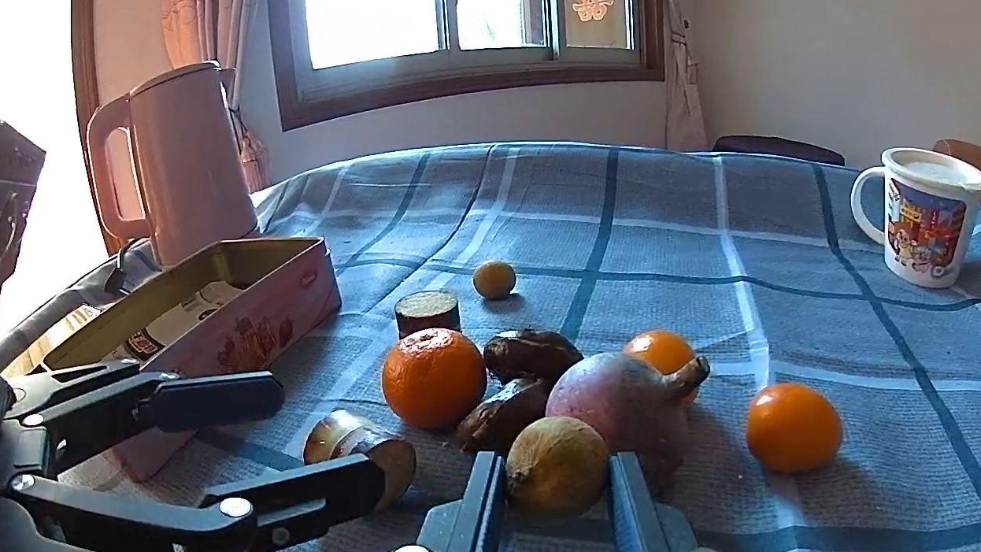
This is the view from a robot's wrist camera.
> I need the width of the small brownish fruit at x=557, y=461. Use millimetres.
About 25 mm.
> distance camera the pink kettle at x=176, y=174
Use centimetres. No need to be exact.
About 38 cm.
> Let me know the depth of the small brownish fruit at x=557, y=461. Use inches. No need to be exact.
About 4 in.
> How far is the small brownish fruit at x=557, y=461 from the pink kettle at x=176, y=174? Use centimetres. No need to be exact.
About 53 cm.
